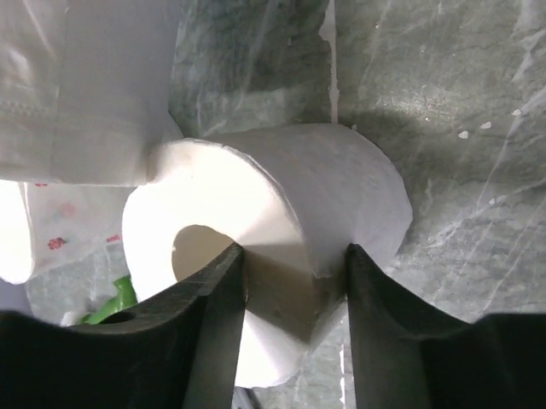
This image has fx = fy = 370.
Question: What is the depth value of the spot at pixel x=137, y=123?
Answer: ~0.143 meters

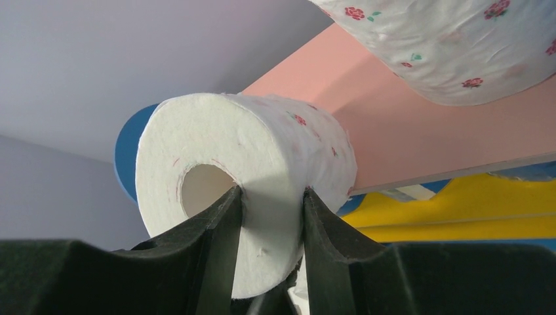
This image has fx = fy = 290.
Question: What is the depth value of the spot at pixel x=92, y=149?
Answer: ~0.757 meters

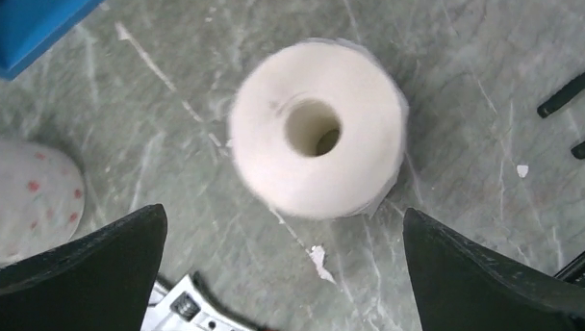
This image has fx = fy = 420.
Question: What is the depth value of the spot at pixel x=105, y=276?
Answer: ~0.103 meters

